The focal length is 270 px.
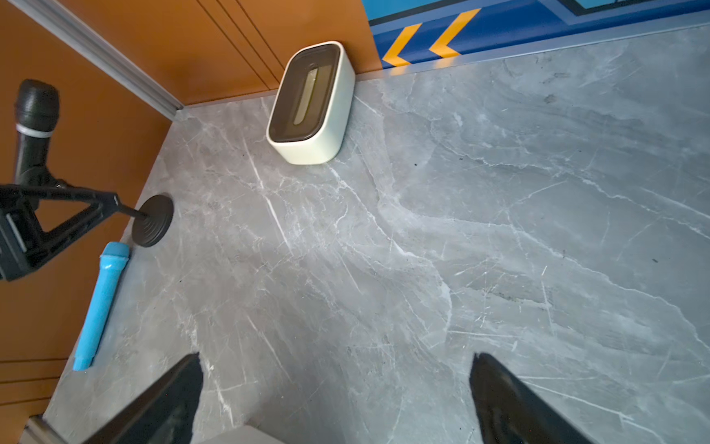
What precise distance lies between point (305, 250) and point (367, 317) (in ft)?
0.450

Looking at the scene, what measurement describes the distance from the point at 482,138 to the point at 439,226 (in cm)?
13.3

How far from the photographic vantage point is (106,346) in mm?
522

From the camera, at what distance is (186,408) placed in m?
0.085

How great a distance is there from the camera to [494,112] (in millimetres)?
399

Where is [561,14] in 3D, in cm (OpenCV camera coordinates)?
(28.8, -27.2, 39.6)

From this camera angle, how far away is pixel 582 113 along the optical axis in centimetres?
35.9

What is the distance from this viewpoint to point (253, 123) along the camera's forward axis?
584 mm

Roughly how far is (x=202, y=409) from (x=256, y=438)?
12.4 cm

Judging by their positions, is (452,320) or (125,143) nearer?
(452,320)

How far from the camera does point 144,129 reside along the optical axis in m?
0.687

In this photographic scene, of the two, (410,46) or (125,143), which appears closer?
(410,46)

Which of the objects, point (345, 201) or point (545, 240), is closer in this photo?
point (545, 240)

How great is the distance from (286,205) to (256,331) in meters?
0.196

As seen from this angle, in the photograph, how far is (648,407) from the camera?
0.263m

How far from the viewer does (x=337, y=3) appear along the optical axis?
0.423 metres

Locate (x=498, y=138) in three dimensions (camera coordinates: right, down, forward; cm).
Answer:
(19.3, -10.7, 38.5)

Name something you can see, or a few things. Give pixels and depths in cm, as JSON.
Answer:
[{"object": "blue microphone", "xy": [101, 305], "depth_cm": 53.1}]
